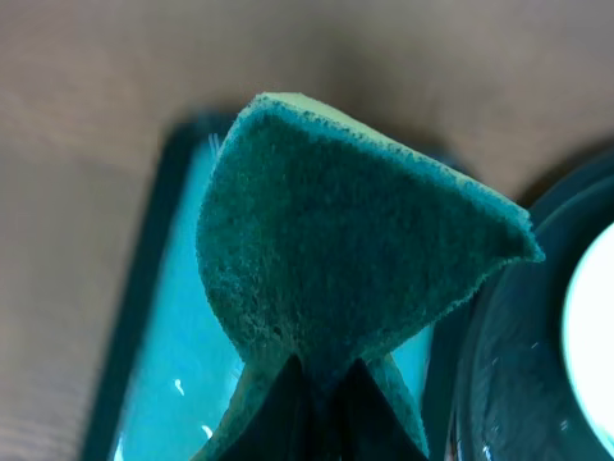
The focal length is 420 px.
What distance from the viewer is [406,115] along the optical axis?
0.915 ft

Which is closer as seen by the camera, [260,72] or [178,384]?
[178,384]

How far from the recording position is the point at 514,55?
286 millimetres

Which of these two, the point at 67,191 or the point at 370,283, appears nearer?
the point at 370,283

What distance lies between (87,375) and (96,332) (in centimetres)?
2.6

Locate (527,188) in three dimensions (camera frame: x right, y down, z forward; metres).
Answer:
(0.148, -0.028, 0.272)

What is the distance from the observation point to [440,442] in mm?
246

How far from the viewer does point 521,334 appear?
25.4 cm

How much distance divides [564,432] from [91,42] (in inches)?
15.63

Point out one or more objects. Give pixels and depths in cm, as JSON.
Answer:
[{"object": "sponge", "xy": [334, 243], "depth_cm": 9.0}]

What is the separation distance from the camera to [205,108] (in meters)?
0.28

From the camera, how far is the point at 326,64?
28.4 centimetres

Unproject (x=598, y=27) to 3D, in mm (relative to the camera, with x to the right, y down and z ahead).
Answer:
(211, -147, 289)

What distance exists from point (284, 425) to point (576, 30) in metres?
0.35

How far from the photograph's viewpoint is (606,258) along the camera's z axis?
251 mm

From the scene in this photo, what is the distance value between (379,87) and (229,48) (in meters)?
0.11

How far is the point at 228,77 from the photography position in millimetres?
283

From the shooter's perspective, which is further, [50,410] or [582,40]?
[582,40]
